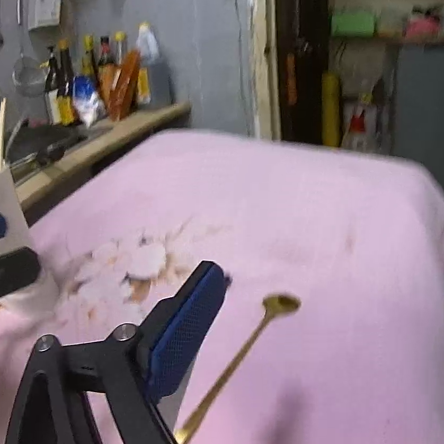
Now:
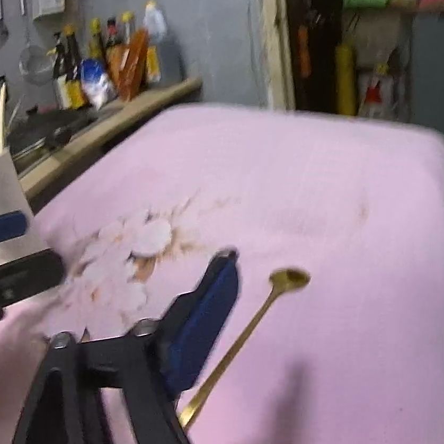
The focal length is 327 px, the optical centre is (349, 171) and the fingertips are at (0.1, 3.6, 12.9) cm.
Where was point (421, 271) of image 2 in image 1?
[405, 300]
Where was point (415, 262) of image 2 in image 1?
[399, 291]
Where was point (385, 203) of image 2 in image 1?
[370, 233]
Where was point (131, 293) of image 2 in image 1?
[127, 314]
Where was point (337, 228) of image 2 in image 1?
[326, 257]
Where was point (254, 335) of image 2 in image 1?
[249, 357]
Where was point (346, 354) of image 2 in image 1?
[337, 374]
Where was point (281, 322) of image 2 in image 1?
[274, 344]
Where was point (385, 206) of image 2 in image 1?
[371, 237]
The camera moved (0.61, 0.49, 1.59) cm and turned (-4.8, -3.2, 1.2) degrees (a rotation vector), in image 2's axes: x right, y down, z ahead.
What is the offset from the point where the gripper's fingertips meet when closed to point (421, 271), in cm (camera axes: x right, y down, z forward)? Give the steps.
Same point in image 1: (405, 300)
Lens distortion: too large to triangulate
Estimated depth ≈ 21.5 cm
Right of the camera ≈ 5.0 cm
Down from the camera ≈ 6.9 cm
From the fingertips = (right, down, depth) − fingertips = (5.0, 6.9, 21.5) − (0.1, 3.6, 12.9) = (4.9, 3.3, 8.6) cm
Between the fingers? no
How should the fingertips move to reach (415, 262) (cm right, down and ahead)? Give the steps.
Same point in image 1: (399, 291)
Lens distortion: small
Corrected for the turn = (399, 291) rotated by (4.8, 3.2, -1.2) degrees = (418, 261)
Disparity in x = 418 − 415 = 3 px, too small to triangulate
Estimated depth ≈ 22.3 cm
Right of the camera ≈ 4.7 cm
Down from the camera ≈ 6.4 cm
From the fingertips = (right, down, depth) − fingertips = (4.7, 6.4, 22.3) − (0.1, 3.6, 12.9) = (4.6, 2.8, 9.4) cm
Between the fingers? no
